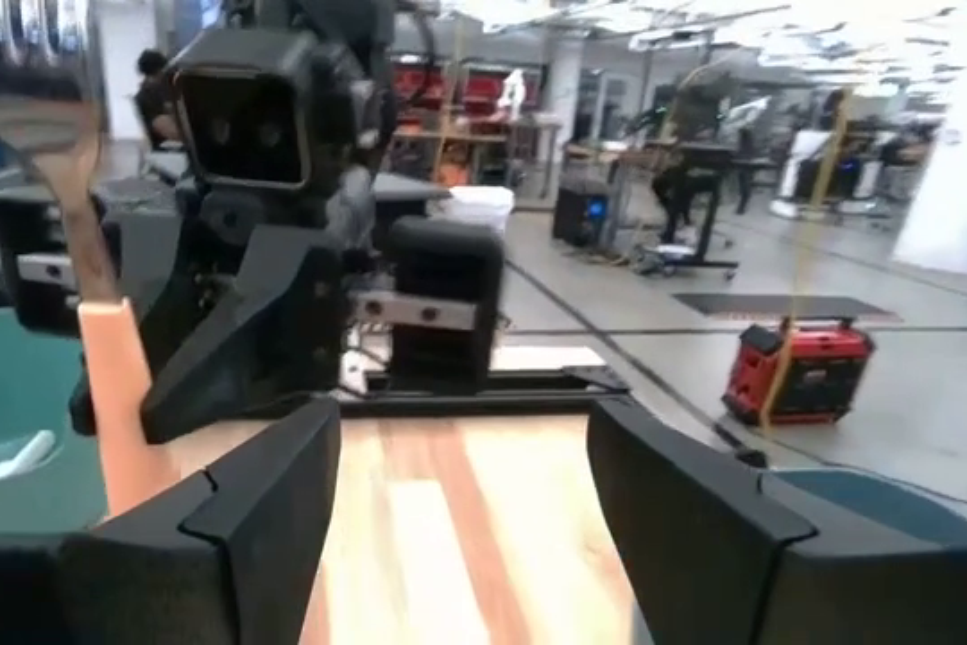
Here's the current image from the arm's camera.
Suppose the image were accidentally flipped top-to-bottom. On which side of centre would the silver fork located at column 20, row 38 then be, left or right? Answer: left
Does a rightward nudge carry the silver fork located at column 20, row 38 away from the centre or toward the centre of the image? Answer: toward the centre
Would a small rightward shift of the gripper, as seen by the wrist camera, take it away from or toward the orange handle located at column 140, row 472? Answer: away from
